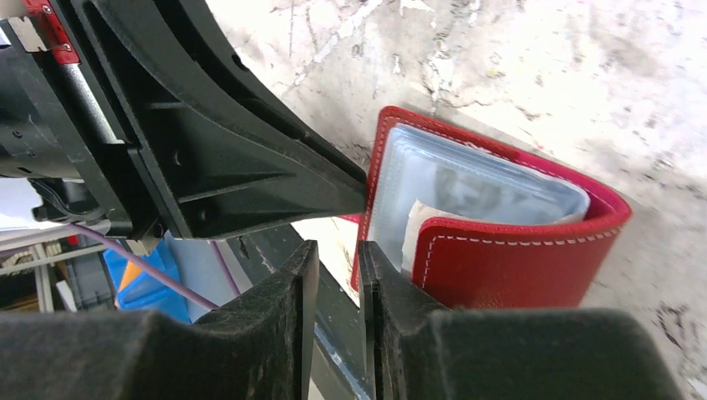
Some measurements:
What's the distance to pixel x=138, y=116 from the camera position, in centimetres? Estimated at 12.3 cm.
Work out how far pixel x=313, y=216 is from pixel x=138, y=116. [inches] Approximately 3.1 in.
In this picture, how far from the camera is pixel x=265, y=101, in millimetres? Maybe 154 mm.
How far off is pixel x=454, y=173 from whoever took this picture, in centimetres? 12.2 cm or so.
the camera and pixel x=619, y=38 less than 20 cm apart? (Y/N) Y
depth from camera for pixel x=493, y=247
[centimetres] It's roughly 9.1 cm from the lens.
